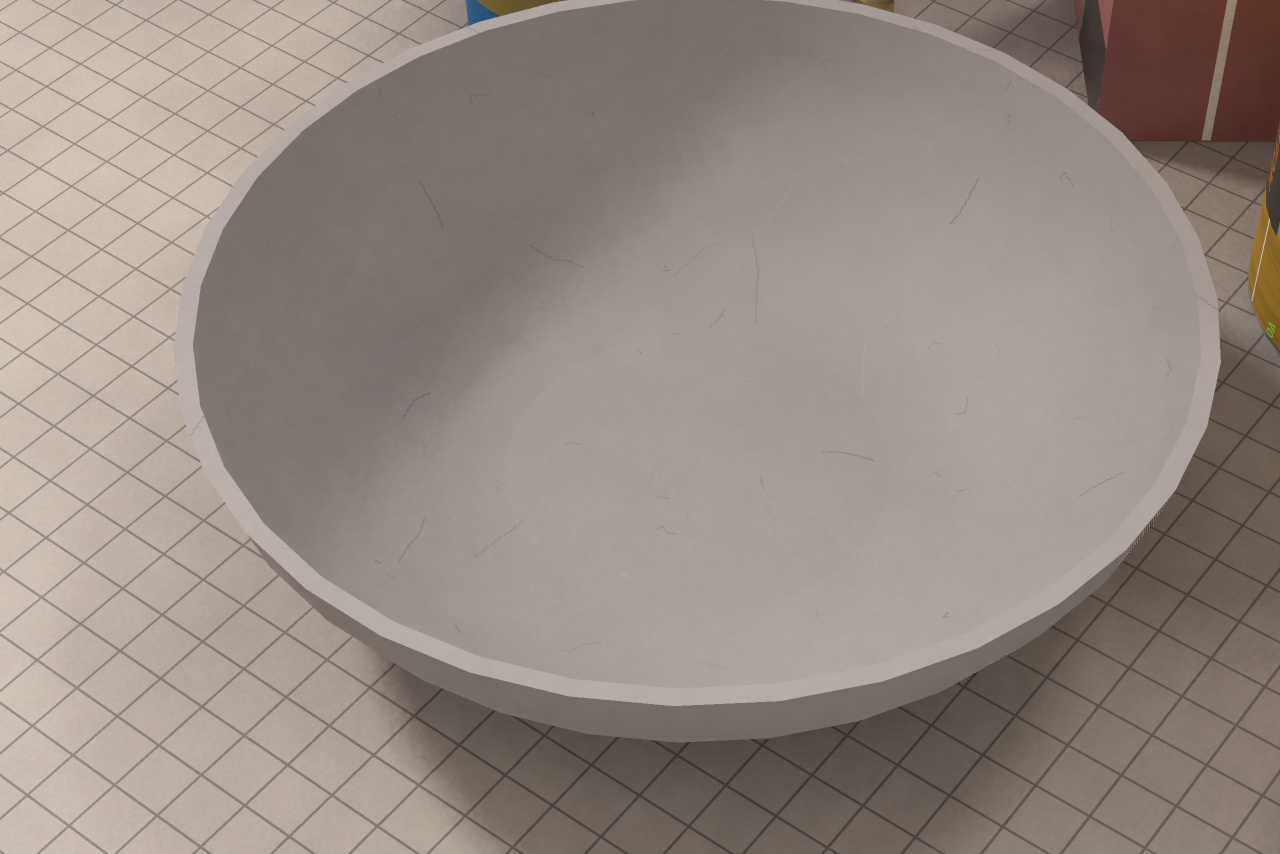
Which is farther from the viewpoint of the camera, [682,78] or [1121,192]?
[682,78]

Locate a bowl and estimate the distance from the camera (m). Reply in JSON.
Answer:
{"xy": [697, 361], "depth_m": 0.418}

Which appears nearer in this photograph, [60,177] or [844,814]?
[844,814]

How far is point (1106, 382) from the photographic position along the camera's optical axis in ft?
1.267

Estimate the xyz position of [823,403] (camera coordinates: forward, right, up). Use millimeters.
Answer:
(410, 32, 4)

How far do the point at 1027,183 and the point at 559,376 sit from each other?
89 millimetres

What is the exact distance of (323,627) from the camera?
38.3cm

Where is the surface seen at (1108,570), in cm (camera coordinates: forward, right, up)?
(33.4, 6.7, -2.0)

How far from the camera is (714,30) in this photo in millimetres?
429

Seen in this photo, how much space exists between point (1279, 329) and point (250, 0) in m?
0.230

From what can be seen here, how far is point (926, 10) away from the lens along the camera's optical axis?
496 mm

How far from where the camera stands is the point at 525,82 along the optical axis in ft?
1.404

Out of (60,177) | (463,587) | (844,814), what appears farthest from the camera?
(60,177)

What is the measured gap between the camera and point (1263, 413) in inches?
16.17

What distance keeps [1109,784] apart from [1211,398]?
0.199ft

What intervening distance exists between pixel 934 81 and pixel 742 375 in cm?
6.3

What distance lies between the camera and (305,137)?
40.3cm

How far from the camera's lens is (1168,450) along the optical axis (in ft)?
1.160
